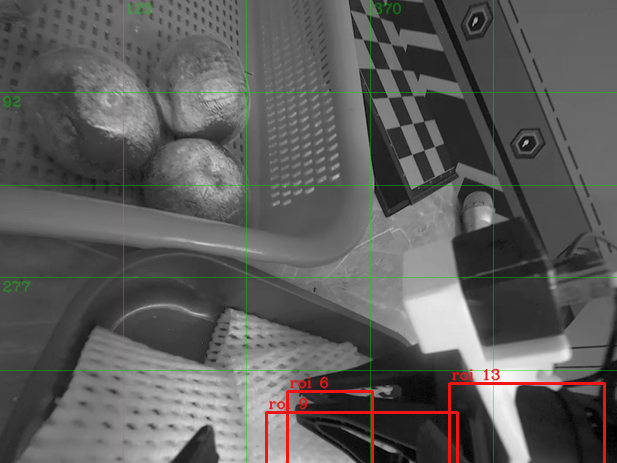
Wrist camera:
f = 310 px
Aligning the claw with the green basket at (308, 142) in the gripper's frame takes 0.009 m left and 0.062 m up.
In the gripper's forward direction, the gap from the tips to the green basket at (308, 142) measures 0.191 m.
